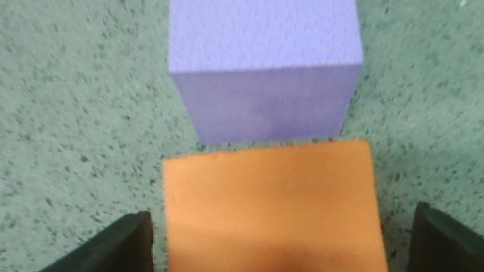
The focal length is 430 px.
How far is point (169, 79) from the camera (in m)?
0.198
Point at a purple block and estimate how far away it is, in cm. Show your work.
Position in the image: (267, 54)
Edges: (169, 46), (361, 46)
Apparent size = 361 − 169 = 192 px
True size ≈ 6.0 cm
Depth = focal length × true size / apparent size = 430 × 6.0 / 192 = 13.4 cm
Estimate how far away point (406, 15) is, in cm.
21.0
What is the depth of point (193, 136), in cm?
18.7
